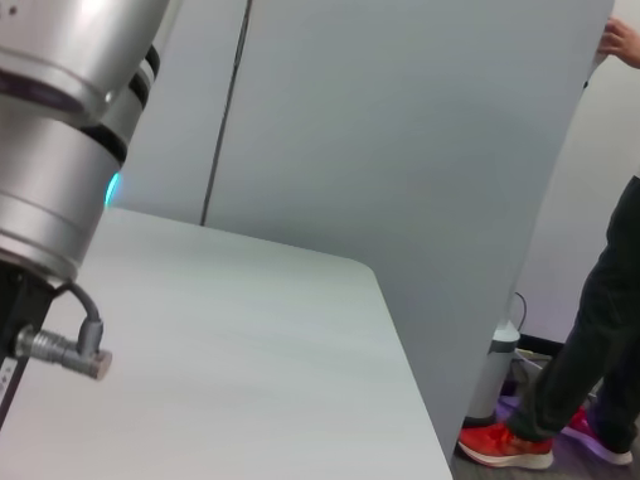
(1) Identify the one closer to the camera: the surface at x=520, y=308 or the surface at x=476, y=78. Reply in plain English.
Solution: The surface at x=476, y=78 is closer.
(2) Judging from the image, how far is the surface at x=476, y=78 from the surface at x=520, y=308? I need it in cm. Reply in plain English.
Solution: Just about 167.5 centimetres.
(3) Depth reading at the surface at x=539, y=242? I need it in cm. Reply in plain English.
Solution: Depth: 251.6 centimetres.
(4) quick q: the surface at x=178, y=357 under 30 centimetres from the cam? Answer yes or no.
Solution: No
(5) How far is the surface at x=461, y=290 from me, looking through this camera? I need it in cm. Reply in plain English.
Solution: Maybe 89.8 centimetres.
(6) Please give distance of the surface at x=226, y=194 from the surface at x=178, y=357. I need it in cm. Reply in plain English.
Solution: Straight line: 32.6 centimetres.
